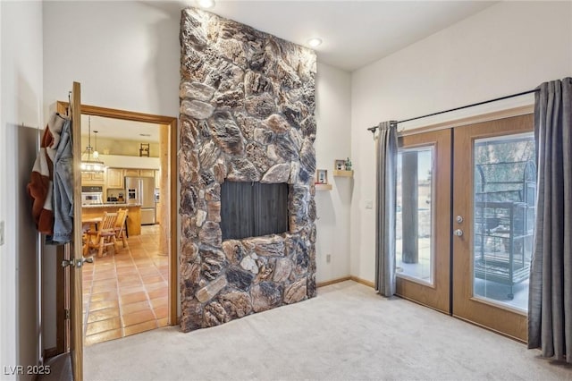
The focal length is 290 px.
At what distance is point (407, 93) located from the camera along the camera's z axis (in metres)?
3.68

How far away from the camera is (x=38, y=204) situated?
1.92m

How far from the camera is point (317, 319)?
10.2 feet

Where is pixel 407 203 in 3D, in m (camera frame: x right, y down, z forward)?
(1.58, 0.17, 3.74)

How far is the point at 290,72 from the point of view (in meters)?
3.59

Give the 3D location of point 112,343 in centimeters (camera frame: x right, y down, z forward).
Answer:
(-160, 141, 265)

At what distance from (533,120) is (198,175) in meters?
3.15

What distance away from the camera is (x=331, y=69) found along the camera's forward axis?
4.25m

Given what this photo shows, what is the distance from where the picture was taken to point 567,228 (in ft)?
7.44

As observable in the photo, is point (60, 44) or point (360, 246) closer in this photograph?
point (60, 44)

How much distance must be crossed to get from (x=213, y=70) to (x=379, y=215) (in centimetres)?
268

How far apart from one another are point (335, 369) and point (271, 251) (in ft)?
4.73

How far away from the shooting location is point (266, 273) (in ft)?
11.0

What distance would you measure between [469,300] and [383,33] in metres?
3.13

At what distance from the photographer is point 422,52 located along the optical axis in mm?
3520

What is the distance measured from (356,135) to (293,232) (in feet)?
6.02

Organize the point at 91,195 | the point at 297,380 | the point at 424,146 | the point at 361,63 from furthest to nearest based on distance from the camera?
the point at 91,195 > the point at 361,63 > the point at 424,146 > the point at 297,380

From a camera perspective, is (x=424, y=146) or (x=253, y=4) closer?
(x=253, y=4)

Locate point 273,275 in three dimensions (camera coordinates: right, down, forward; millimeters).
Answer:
(-143, 1013, 3418)

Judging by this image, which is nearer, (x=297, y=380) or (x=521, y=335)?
(x=297, y=380)

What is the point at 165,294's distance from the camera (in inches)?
154

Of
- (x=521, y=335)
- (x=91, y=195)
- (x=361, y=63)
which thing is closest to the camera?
(x=521, y=335)

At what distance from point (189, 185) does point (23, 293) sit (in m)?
1.45
